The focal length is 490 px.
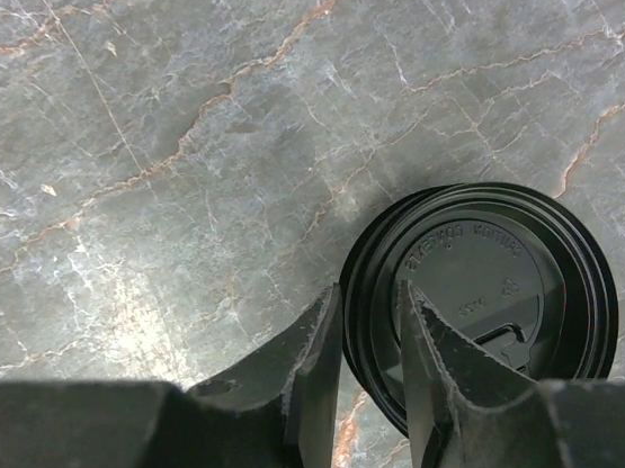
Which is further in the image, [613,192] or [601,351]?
[613,192]

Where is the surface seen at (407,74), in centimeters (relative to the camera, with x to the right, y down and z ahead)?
(3.9, -6.5, 19.5)

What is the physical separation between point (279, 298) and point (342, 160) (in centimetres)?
6.1

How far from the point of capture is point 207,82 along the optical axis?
0.194 m

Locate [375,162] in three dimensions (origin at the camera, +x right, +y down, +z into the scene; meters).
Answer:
(0.026, -0.029, 0.197)

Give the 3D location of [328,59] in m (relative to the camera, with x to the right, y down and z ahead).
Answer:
(0.007, -0.069, 0.194)

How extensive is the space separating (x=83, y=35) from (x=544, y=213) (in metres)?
0.182

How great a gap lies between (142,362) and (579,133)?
205 millimetres

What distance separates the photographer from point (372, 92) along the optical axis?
0.195 m

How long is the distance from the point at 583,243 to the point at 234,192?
135mm

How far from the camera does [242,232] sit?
0.648 ft

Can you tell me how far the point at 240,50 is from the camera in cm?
19.3

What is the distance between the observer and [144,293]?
0.198m

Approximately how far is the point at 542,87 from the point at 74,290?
205 millimetres

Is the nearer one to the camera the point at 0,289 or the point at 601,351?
the point at 601,351

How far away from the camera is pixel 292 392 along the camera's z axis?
0.073 metres

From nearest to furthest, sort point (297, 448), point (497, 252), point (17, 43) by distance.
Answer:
point (297, 448), point (497, 252), point (17, 43)

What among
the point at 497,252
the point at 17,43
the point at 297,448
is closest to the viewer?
the point at 297,448

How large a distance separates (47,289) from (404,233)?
0.137 meters

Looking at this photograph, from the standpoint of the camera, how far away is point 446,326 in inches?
4.11

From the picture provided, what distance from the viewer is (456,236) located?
0.558ft

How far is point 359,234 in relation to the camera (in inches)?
7.82
